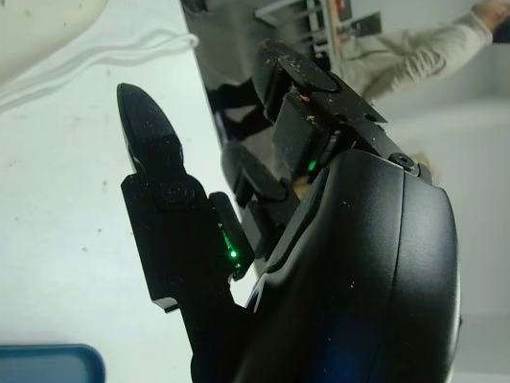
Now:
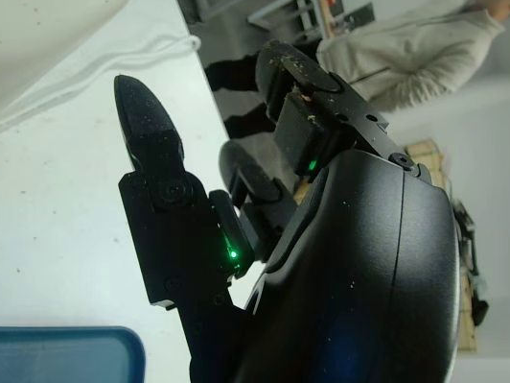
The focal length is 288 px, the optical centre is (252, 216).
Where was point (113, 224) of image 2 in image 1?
[83, 232]
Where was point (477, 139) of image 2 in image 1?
[468, 158]
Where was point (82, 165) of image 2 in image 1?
[54, 167]
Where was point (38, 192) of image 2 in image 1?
[0, 196]
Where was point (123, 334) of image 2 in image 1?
[83, 352]
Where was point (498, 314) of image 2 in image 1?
[470, 330]
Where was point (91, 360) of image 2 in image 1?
[45, 379]
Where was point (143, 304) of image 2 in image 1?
[109, 318]
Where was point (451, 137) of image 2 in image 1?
[443, 154]
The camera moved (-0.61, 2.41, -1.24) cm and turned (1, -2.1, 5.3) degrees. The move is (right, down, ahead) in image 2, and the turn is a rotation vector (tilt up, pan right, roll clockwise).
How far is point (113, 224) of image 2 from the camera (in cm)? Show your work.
In image 1: (83, 232)
Lens distortion: small
Without the rotation = (83, 232) rotated by (-1, 2.1, -5.3) degrees = (99, 251)
Parallax in y = 251 − 224 = 27 px
Pixels from centre = 251 − 216 = 35 px
Depth = (focal length × move down − pixels from centre × move ahead) ÷ parallax = (288 × 2.41 − 35 × (-1.24)) ÷ 27 = (694.08 − (-43.4)) ÷ 27 = 737.48 ÷ 27 = 27.3 cm
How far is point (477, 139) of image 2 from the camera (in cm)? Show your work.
In image 1: (468, 158)
Lens distortion: small
Without the rotation = (468, 158) rotated by (-1, 2.1, -5.3) degrees = (478, 141)
Parallax in y = 141 − 139 = 2 px, too small to triangulate
Depth ≈ 290.7 cm
